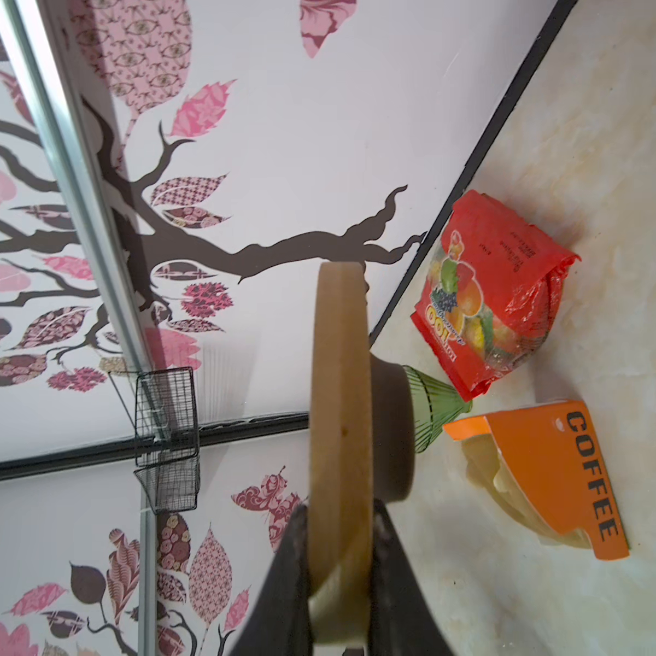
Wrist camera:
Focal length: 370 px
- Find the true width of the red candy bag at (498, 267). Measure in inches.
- 5.5 in.
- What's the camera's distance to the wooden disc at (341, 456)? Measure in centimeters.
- 7.1 cm.
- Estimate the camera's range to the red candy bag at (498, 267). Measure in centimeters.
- 32.9 cm.
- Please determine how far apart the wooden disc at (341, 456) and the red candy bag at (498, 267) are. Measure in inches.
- 11.8 in.
